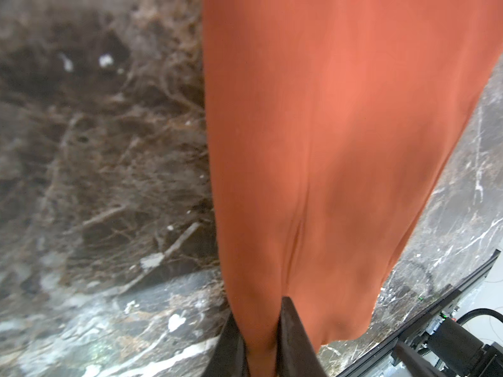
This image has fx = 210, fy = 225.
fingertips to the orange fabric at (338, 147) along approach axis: 3 cm
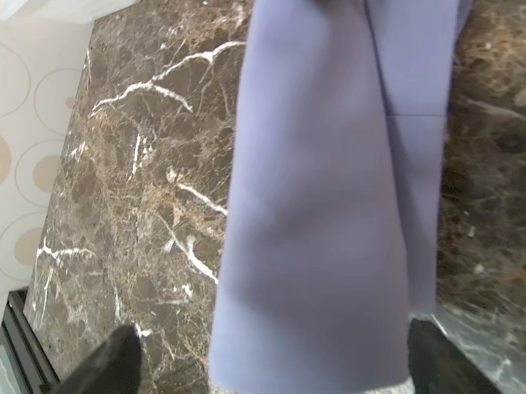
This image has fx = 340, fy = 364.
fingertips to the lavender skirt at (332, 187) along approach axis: 4 cm
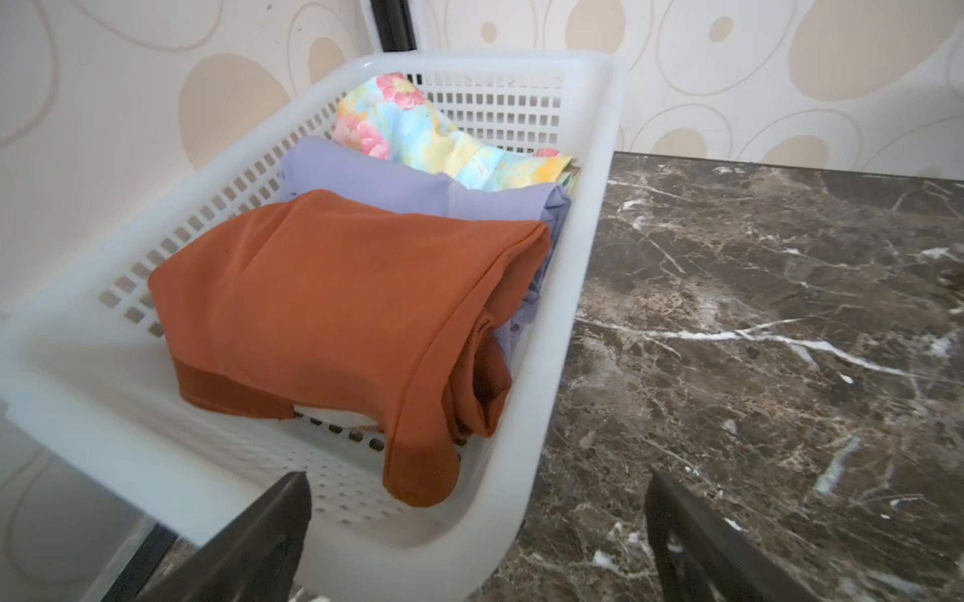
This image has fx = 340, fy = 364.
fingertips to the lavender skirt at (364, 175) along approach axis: 19 cm
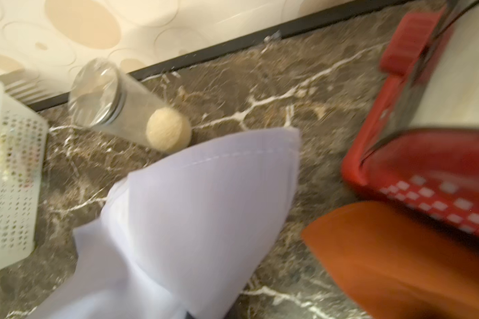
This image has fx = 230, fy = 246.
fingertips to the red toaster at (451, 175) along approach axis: 3 cm
